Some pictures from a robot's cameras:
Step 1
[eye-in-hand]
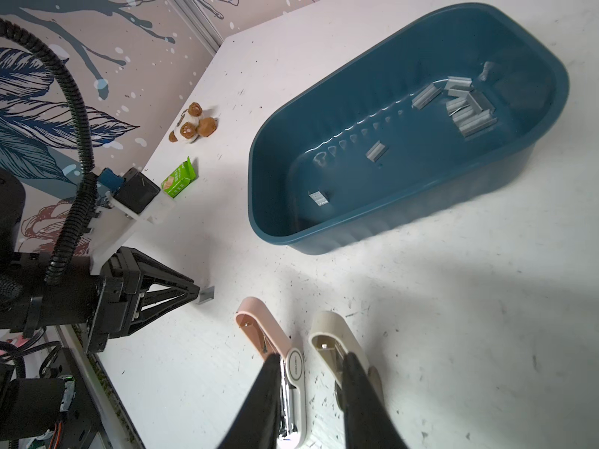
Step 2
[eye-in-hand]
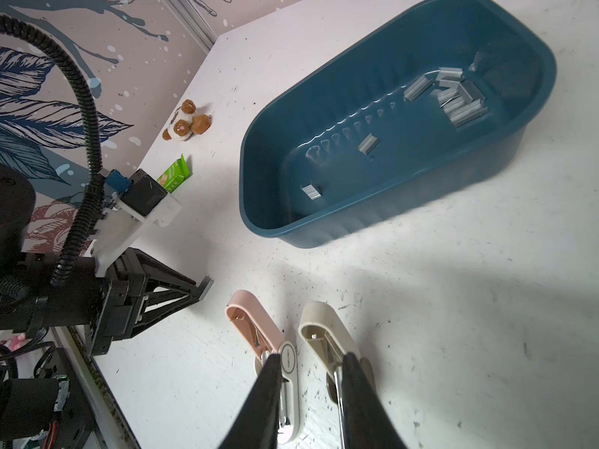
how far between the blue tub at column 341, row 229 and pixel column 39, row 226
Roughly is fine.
68 cm.
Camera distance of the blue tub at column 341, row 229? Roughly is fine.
22 cm.
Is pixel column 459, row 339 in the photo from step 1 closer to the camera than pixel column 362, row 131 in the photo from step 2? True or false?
True.
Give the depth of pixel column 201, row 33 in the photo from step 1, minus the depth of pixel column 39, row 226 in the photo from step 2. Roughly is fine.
15 cm.
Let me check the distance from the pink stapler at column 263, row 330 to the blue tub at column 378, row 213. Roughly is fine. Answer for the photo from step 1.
12 cm.
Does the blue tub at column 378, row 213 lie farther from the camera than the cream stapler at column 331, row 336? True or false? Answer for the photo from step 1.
True.
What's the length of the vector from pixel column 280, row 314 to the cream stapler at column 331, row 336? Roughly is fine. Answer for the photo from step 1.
11 cm.
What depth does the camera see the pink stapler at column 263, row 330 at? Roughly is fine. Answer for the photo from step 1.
19 cm.
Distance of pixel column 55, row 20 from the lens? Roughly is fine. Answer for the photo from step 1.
52 cm.
